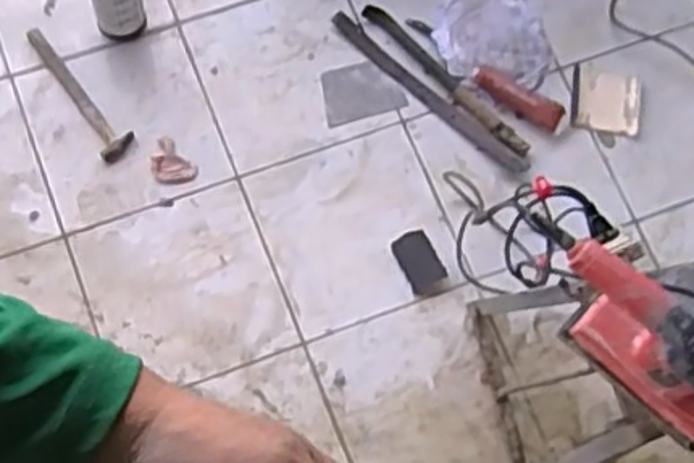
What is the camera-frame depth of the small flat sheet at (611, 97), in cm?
159.1
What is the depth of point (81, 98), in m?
1.550
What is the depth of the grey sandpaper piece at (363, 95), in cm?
158.3
